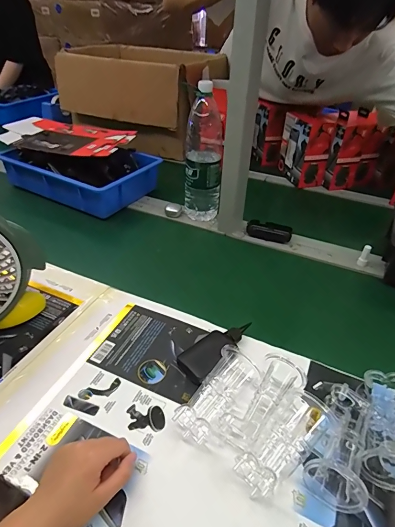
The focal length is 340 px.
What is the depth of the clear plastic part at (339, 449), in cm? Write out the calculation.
Endpoints: (337, 383), (337, 512)
Actual span ~ 16.1 cm
Span in the image = 512 - 383 = 129 px
Depth = focal length * actual span / span in the image = 340 * 16.1 / 129 = 42.4 cm
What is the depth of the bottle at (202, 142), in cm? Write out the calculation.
Endpoints: (205, 80), (201, 221)
Actual span ~ 34.8 cm
Span in the image = sqrt((205 - 201)**2 + (221 - 80)**2) = 141 px
Depth = focal length * actual span / span in the image = 340 * 34.8 / 141 = 83.9 cm
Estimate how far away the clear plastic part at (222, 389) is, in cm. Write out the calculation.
Endpoints: (248, 357), (186, 439)
Actual span ~ 14.2 cm
Span in the image = sqrt((248 - 186)**2 + (439 - 357)**2) = 103 px
Depth = focal length * actual span / span in the image = 340 * 14.2 / 103 = 46.9 cm
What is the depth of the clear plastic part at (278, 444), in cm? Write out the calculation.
Endpoints: (328, 408), (250, 497)
Actual span ~ 14.6 cm
Span in the image = sqrt((328 - 250)**2 + (497 - 408)**2) = 118 px
Depth = focal length * actual span / span in the image = 340 * 14.6 / 118 = 42.1 cm
